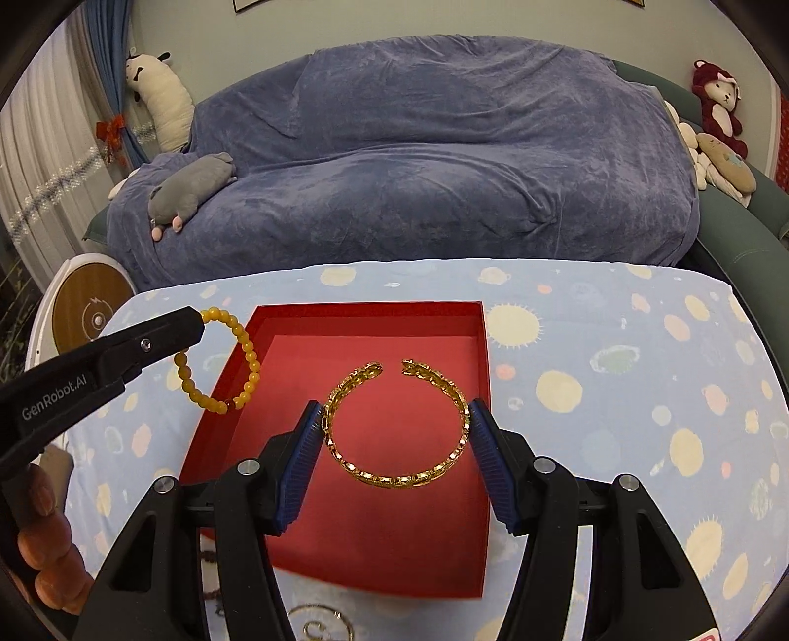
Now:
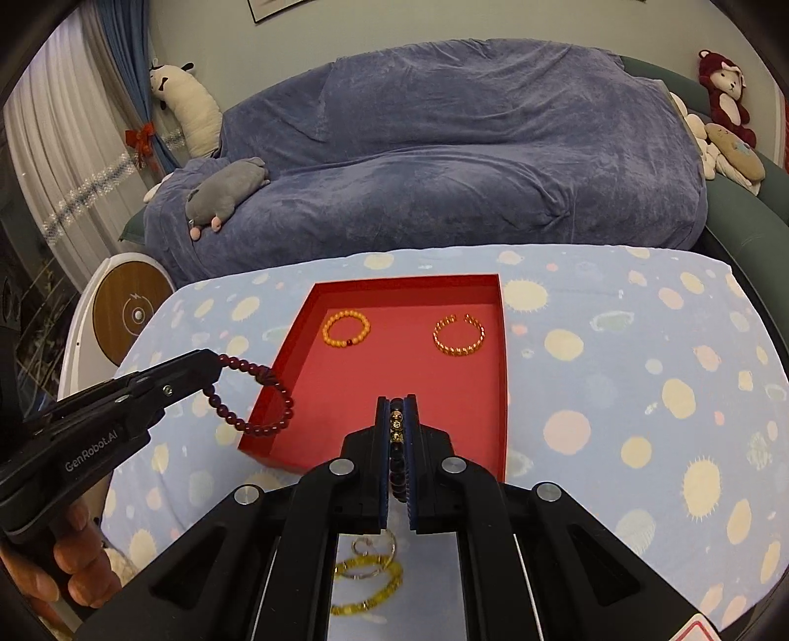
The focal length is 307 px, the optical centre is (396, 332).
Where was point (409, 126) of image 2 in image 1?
[385, 123]
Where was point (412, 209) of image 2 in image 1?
[384, 212]
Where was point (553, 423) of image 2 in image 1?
hidden
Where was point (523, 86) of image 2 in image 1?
[510, 84]
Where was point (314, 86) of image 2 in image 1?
[289, 78]
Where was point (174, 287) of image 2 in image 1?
[135, 291]
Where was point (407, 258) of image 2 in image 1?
[372, 273]
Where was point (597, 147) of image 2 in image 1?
[586, 151]
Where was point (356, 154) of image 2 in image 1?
[327, 151]
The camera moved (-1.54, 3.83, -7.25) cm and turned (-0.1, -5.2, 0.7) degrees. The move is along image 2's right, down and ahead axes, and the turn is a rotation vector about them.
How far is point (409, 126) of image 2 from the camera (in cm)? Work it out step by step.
Same point in image 1: (385, 123)
Lens distortion: too large to triangulate
Depth by eye ≈ 100.2 cm
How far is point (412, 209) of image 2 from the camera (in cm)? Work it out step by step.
Same point in image 1: (384, 212)
Lens distortion: small
Without the rotation = (384, 212) rotated by (0.1, 5.2, -0.7) degrees = (410, 211)
Parallax in x = 410 - 412 = -2 px, too small to triangulate
Depth by eye ≈ 83.2 cm
